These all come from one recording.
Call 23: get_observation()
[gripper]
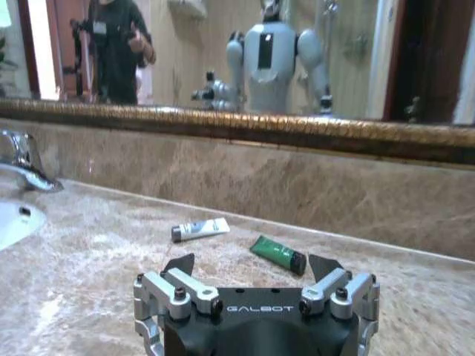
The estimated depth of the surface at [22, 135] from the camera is 625mm.
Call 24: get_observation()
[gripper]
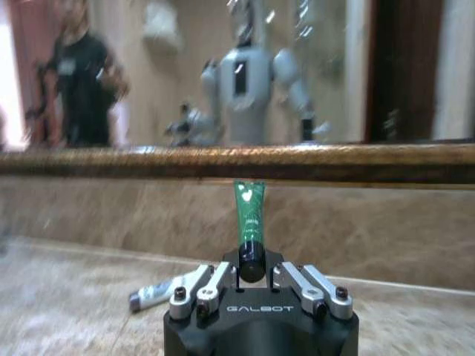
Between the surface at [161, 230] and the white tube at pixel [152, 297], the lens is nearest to the white tube at pixel [152, 297].
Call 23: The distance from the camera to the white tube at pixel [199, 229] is 450mm.
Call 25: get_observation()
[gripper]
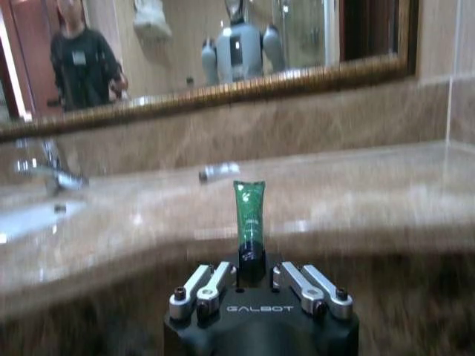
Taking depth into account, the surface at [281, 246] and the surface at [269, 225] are 28mm apart.
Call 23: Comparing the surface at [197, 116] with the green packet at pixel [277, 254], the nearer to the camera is the green packet at pixel [277, 254].
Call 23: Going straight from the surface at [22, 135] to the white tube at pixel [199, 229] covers 548mm.
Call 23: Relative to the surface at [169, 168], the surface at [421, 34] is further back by 582mm.
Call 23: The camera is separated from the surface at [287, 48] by 1189mm.
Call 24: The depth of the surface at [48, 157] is 540mm.
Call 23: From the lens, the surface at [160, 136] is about 578mm away.
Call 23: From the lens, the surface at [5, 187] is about 681mm away.
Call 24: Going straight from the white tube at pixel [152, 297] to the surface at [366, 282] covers 336mm.
